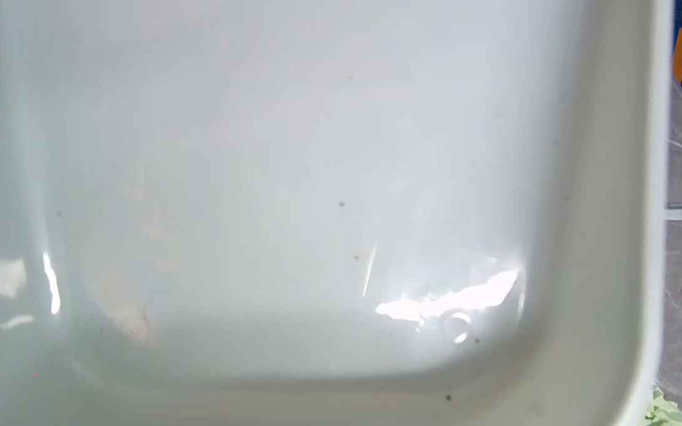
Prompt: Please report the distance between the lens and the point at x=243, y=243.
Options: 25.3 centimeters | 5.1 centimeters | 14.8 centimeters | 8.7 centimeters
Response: 8.7 centimeters

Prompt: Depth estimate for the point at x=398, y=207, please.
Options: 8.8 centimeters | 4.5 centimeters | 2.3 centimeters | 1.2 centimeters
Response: 8.8 centimeters

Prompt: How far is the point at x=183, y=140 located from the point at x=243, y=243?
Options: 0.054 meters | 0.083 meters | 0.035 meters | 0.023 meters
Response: 0.023 meters

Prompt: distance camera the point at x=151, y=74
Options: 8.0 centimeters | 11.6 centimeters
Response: 8.0 centimeters

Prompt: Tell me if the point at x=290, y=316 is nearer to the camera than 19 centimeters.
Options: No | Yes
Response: Yes

